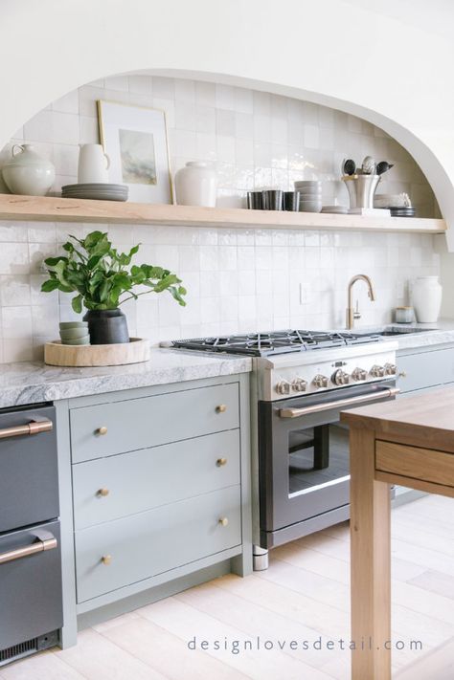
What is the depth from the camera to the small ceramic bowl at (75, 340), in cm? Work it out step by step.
Edges: (60, 341), (89, 339)
Actual size parallel to the image plane ≈ 11.2 cm
Apparent size = √((89 - 60)² + (341 - 339)²) = 29 px
Focal length ≈ 690 px
Depth = focal length × actual size / apparent size = 690 × 11.2 / 29 = 266.5 cm
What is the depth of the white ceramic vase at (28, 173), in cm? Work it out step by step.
Edges: (0, 170), (55, 171)
Actual size parallel to the image plane ≈ 21.1 cm
Apparent size = √((55 - 0)² + (171 - 170)²) = 55 px
Depth = focal length × actual size / apparent size = 690 × 21.1 / 55 = 264.7 cm
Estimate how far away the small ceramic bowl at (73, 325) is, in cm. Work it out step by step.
Edges: (59, 326), (87, 325)
Actual size parallel to the image plane ≈ 11.1 cm
Apparent size = √((87 - 59)² + (326 - 325)²) = 28 px
Depth = focal length × actual size / apparent size = 690 × 11.1 / 28 = 273.5 cm
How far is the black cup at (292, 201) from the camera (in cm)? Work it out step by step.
Edges: (291, 191), (291, 211)
Actual size parallel to the image plane ≈ 10.2 cm
Apparent size = 211 - 191 = 20 px
Depth = focal length × actual size / apparent size = 690 × 10.2 / 20 = 351.9 cm
